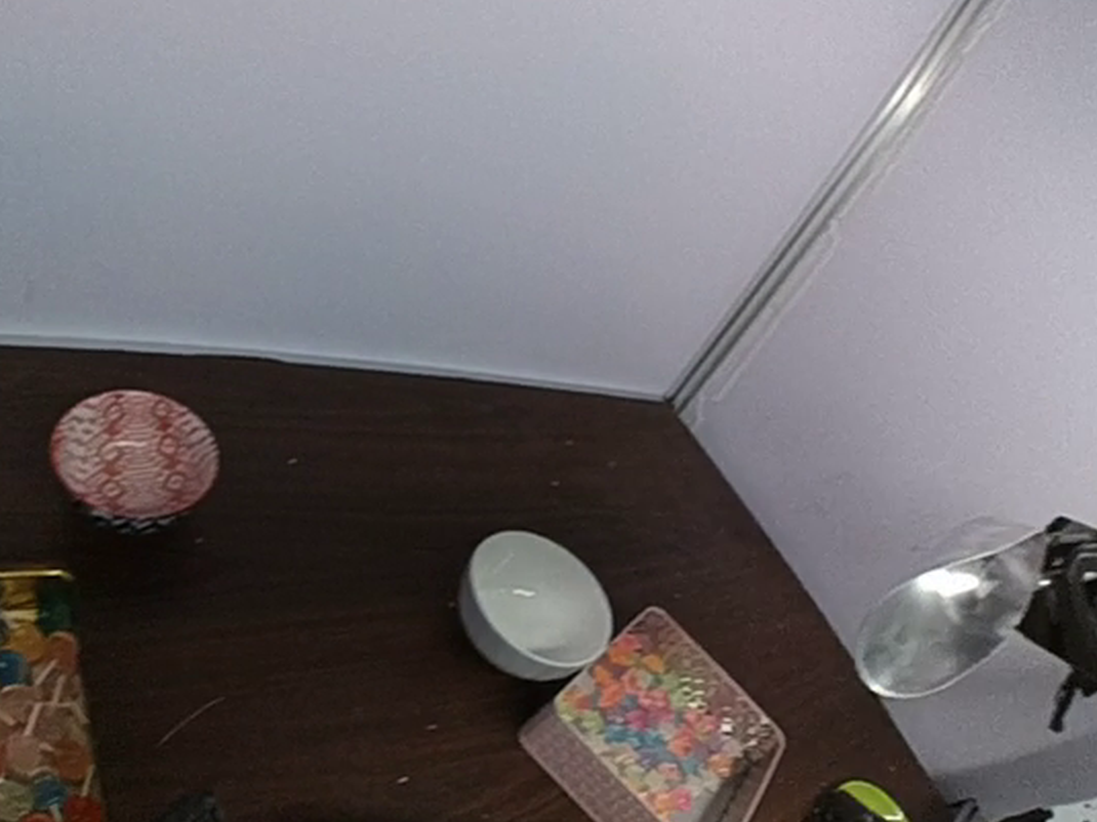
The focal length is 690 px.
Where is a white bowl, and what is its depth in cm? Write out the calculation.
Position in the image: (532, 605)
Endpoints: (475, 552), (587, 663)
Apparent size = sqrt((587 - 475)^2 + (663 - 552)^2) = 158 px
Actual size ≈ 11.5 cm
Distance from the camera = focal length * actual size / apparent size = 690 * 11.5 / 158 = 50.2 cm
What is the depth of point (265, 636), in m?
0.43
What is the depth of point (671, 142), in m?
0.68
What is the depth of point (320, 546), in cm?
51.4
